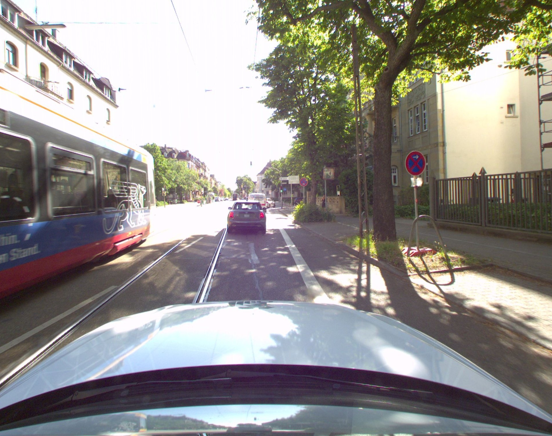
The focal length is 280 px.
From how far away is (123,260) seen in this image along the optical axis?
6.79m

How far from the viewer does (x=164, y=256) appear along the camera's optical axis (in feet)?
23.9

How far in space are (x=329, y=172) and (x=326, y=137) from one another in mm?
2334

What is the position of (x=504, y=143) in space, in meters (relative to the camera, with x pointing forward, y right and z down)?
(21.32, 15.98, -5.29)

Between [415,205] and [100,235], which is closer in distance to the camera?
[100,235]

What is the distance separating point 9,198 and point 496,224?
14.0 m

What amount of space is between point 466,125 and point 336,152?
29.2 ft

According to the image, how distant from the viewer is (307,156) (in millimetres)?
17406

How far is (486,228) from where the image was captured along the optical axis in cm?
1022

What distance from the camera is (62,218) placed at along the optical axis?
454cm

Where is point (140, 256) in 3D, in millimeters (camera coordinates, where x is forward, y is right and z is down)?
(7114, -3610, 1007)

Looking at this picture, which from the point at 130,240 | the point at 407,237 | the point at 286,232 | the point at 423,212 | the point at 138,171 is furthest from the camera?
the point at 423,212

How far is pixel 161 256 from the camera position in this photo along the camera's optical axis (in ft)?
23.8

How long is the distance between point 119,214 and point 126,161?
1.53 meters

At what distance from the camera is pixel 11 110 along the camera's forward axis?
3.41 metres

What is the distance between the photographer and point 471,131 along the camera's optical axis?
20.9 meters

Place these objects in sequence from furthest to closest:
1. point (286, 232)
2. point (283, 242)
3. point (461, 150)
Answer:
1. point (461, 150)
2. point (286, 232)
3. point (283, 242)

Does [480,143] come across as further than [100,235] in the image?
Yes

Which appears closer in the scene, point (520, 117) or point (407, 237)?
point (407, 237)

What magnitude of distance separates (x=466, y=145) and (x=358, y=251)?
58.7ft

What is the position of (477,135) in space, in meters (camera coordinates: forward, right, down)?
(20.98, 14.01, -5.82)

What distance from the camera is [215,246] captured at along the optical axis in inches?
339

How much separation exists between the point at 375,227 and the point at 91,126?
789cm
